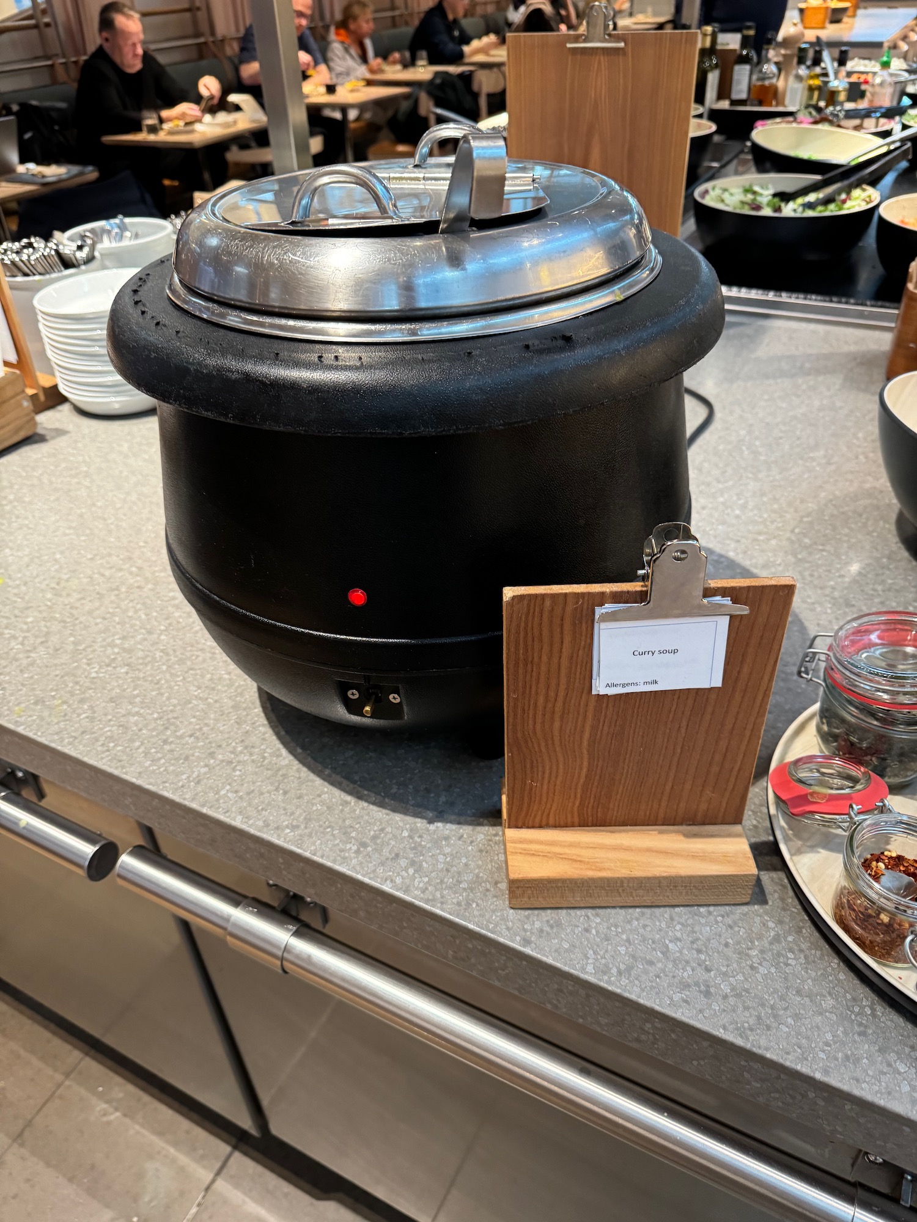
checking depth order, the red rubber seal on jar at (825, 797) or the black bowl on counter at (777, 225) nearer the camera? the red rubber seal on jar
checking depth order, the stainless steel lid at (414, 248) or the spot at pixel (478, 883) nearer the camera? the stainless steel lid at (414, 248)
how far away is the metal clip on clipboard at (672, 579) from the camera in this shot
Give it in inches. 24.8in
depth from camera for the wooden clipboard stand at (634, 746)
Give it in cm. 70.1cm
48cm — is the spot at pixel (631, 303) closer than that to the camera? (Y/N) N
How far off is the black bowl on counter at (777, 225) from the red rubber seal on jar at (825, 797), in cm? 98.1cm
